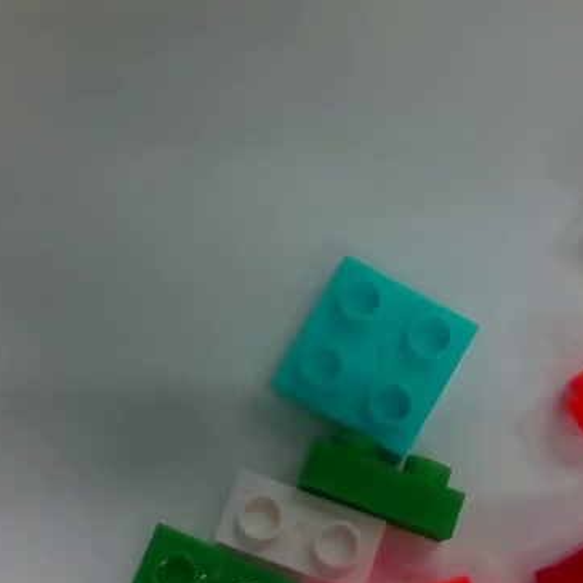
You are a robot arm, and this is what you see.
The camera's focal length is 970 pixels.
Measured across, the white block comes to 0.015 m.
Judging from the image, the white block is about 0.030 m long.
